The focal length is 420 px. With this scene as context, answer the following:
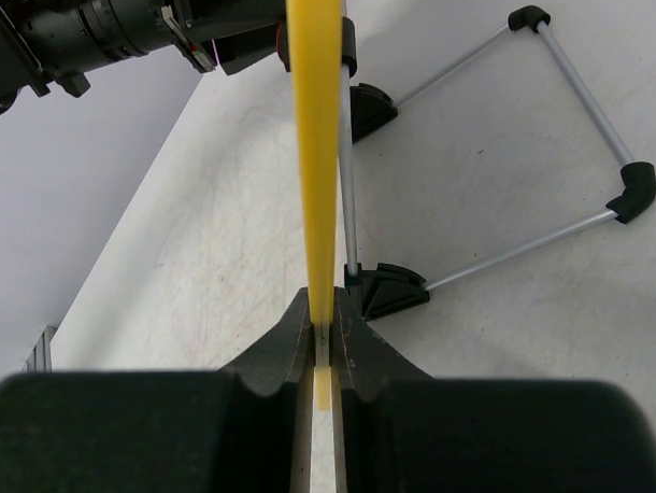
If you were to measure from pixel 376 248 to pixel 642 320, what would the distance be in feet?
0.466

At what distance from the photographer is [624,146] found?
0.187 meters

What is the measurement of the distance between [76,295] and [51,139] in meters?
0.276

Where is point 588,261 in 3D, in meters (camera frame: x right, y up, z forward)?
(0.111, -0.006, 0.178)

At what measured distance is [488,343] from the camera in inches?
7.57

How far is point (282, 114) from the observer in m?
0.438

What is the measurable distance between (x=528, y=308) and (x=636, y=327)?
0.040 meters

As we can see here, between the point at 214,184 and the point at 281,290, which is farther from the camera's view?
the point at 214,184

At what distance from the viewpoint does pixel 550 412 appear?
1.21 inches

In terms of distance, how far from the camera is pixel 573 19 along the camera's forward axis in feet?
0.770

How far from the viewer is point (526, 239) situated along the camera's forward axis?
201 mm

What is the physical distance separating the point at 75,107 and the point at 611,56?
0.720 m

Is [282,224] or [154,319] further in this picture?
[154,319]

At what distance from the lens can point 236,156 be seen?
0.476 metres

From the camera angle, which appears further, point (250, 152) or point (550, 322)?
point (250, 152)

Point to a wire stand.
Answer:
[588,94]

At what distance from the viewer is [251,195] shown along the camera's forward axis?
412 mm

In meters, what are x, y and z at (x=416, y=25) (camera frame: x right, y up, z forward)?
(0.071, 0.177, 0.336)
